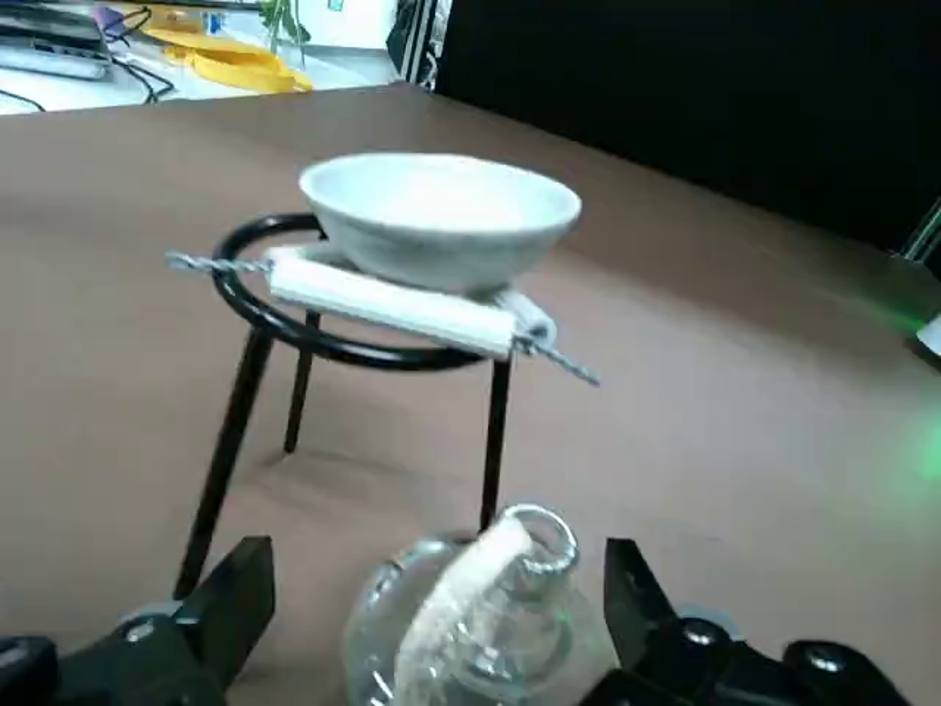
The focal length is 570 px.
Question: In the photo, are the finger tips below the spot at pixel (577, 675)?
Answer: no

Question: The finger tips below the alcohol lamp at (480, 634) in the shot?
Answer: no

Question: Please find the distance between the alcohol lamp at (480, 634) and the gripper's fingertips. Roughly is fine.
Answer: 0.03 m

